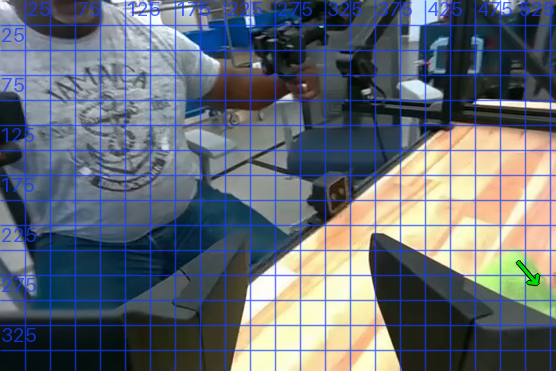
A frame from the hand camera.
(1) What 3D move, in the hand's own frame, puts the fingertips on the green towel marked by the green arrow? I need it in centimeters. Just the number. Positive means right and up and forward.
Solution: [20.3, -11.5, 13.2]
